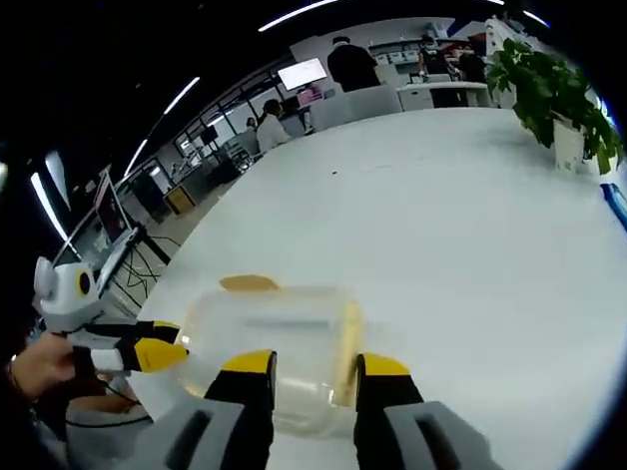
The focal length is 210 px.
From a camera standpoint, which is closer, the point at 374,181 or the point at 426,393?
the point at 426,393

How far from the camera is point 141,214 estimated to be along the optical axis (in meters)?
3.925

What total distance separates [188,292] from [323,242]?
0.955ft

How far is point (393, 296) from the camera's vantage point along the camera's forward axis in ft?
0.640

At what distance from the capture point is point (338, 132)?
85.6 centimetres

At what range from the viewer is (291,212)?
0.422 m

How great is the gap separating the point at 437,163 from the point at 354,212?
21.9cm

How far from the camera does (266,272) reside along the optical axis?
0.305 m

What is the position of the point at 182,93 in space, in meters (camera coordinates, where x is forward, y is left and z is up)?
(2.658, 2.397, 2.702)

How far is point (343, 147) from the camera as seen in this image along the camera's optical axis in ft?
2.096

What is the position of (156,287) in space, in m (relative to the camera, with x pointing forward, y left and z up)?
(0.452, 0.439, -0.138)

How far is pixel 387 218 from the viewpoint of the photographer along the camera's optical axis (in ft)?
0.955

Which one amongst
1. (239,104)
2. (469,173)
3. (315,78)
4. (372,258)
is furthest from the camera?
(239,104)

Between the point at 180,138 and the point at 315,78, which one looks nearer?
the point at 315,78

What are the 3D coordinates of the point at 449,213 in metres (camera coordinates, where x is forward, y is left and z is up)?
(0.247, -0.189, 0.034)

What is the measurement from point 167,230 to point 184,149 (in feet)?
7.696

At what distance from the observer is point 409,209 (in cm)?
28.7

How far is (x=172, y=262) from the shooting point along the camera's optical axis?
522 millimetres

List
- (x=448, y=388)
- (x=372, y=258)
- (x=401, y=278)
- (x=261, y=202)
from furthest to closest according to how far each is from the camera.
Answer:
(x=261, y=202) > (x=372, y=258) > (x=401, y=278) > (x=448, y=388)

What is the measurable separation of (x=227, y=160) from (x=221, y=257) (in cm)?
424.2

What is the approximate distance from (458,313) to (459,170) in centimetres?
29.4

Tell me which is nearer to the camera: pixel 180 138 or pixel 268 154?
pixel 268 154

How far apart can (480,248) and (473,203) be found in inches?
3.71
